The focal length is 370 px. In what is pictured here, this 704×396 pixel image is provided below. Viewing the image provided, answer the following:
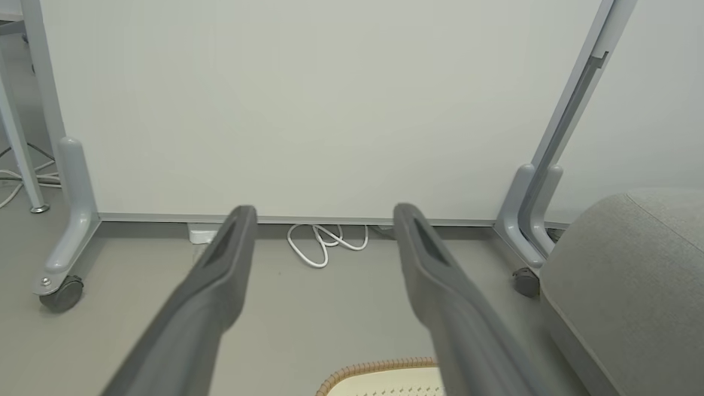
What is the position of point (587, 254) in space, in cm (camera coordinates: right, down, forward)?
(37.8, 9.1, 59.9)

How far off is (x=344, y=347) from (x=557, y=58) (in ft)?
2.274

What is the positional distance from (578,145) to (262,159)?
0.723m

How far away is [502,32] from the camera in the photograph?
0.684 metres

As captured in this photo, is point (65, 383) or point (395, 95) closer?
point (65, 383)

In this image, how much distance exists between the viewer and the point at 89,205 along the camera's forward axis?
70.9 cm

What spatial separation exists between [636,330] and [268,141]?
0.656 meters

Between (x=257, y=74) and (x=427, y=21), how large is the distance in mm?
317

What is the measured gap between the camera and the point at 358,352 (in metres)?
0.651

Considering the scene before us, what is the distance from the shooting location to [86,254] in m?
0.737

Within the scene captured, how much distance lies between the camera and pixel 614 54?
74.8 cm

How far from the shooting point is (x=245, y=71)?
2.088 ft

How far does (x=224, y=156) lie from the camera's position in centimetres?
71.8

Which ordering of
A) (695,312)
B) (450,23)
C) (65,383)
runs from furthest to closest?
(450,23) → (65,383) → (695,312)

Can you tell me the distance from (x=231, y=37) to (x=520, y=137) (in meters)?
0.629

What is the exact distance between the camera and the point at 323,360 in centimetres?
62.8

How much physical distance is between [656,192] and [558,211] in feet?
1.322

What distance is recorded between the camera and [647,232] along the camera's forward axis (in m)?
0.521

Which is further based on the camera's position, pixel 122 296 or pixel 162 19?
pixel 122 296

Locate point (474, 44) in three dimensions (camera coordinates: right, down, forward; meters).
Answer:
(0.231, -0.288, 0.688)

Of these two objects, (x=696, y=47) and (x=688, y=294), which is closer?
(x=688, y=294)

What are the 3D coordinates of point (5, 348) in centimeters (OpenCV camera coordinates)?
(-54.9, 24.1, 54.4)

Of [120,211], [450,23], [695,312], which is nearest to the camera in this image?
[695,312]
